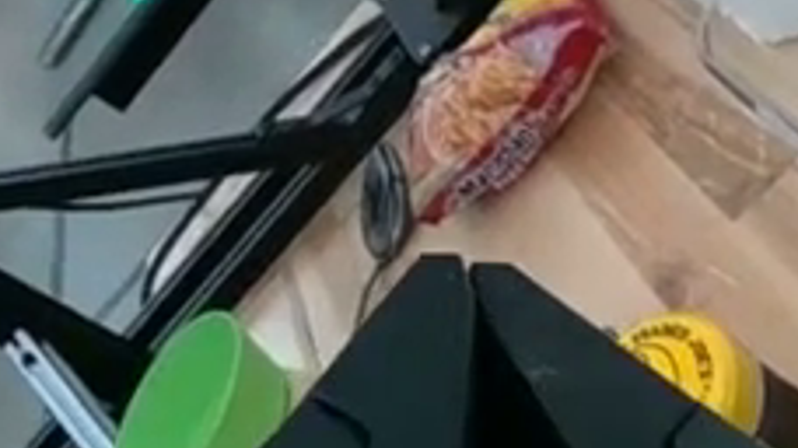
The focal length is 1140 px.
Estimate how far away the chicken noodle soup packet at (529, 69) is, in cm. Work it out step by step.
Actual span ≈ 13.8 cm
Opposite edges: (413, 186), (599, 0)
Span in pixels = √((599 − 413)² + (186 − 0)²) = 263 px
Depth = focal length × actual span ÷ span in pixels = 1140 × 13.8 ÷ 263 = 59.8 cm
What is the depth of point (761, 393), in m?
0.29
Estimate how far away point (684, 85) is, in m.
0.53
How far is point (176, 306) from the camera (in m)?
0.83
